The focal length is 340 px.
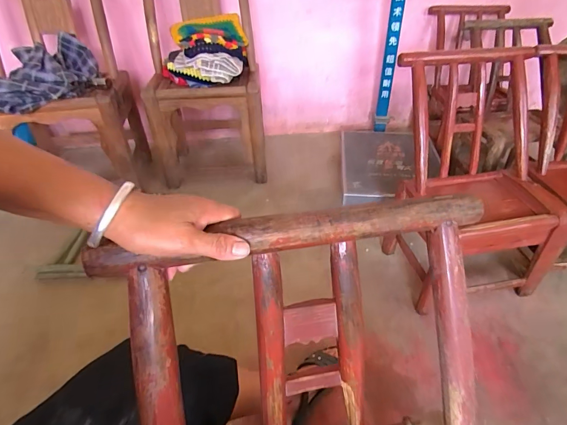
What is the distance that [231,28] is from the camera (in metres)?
1.269

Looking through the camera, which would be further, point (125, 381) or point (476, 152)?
point (476, 152)

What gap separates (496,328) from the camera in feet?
2.989

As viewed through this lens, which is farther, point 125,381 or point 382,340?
point 382,340

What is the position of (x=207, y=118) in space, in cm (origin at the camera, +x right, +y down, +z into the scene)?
(-37.6, -47.8, 169.5)

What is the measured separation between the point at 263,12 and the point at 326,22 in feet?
1.048

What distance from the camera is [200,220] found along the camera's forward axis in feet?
1.067

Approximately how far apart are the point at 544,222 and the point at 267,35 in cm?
145.8

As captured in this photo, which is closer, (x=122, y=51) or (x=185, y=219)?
(x=185, y=219)

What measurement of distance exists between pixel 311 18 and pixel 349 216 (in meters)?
1.573

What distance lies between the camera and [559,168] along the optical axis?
1020 mm

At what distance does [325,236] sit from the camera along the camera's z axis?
0.351 metres

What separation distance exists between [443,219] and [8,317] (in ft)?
3.950

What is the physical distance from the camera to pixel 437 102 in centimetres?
157.2

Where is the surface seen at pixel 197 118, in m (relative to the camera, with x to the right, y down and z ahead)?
(-0.432, -0.482, 1.712)

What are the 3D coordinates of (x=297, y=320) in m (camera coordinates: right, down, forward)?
(0.018, 0.123, 0.399)

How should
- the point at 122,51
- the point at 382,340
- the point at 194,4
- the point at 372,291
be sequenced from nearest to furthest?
the point at 382,340 < the point at 372,291 < the point at 194,4 < the point at 122,51

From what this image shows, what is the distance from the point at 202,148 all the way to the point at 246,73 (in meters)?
0.586

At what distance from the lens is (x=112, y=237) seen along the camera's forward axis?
0.295 meters

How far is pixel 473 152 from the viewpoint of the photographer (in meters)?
0.988

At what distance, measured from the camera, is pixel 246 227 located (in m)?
0.340

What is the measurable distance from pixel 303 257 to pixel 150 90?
80.4 cm

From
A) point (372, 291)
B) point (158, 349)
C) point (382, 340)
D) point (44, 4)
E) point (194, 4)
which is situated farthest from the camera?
point (194, 4)
